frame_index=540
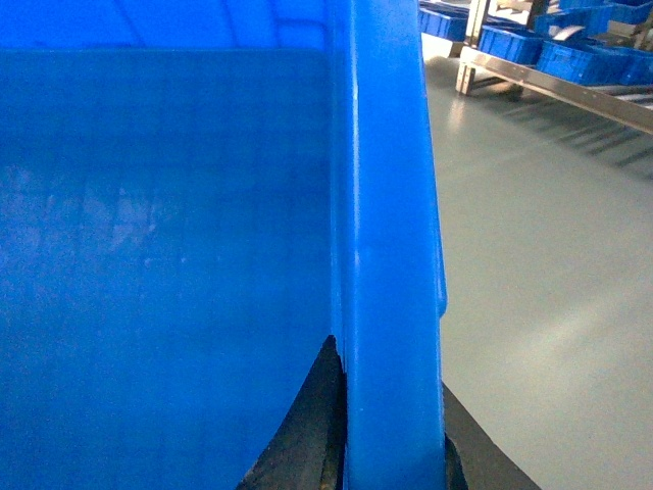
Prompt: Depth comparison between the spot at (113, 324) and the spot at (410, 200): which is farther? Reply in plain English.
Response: As for the spot at (113, 324) and the spot at (410, 200), the farther away is the spot at (113, 324).

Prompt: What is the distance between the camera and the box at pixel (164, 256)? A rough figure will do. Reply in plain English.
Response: The box at pixel (164, 256) is at a depth of 23 centimeters.

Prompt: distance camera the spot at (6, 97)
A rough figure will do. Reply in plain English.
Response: Along the camera's viewing axis, the spot at (6, 97) is 26 centimeters out.

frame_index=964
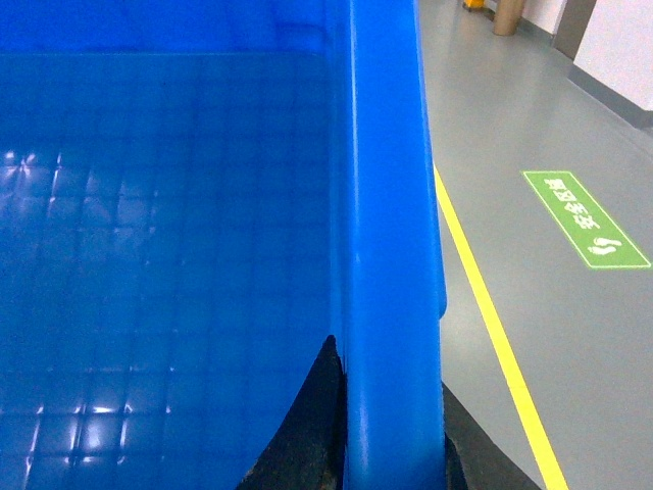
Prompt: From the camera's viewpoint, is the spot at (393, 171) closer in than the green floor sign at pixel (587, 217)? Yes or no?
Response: Yes.

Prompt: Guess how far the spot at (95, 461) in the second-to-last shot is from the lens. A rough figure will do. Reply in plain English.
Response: Looking through the camera, the spot at (95, 461) in the second-to-last shot is about 21 centimeters away.

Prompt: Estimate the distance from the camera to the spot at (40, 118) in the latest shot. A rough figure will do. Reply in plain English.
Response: The camera's distance to the spot at (40, 118) in the latest shot comes out to 26 centimeters.

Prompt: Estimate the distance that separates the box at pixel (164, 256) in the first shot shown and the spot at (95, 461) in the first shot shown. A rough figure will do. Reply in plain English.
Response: The actual distance between the box at pixel (164, 256) in the first shot shown and the spot at (95, 461) in the first shot shown is close to 11 centimeters.

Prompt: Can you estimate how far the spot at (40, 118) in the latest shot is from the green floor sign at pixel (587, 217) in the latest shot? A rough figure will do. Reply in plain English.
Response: The distance of the green floor sign at pixel (587, 217) in the latest shot from the spot at (40, 118) in the latest shot is about 202 centimeters.

